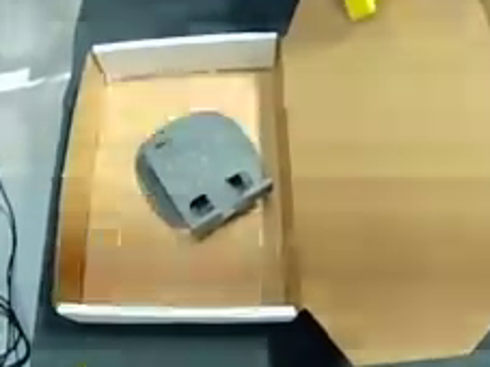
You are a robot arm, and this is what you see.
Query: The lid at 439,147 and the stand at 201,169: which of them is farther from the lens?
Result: It would be the stand.
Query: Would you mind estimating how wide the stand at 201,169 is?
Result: My estimate is 7.9 centimetres.
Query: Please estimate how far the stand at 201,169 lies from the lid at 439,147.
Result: Looks like 16.0 centimetres.
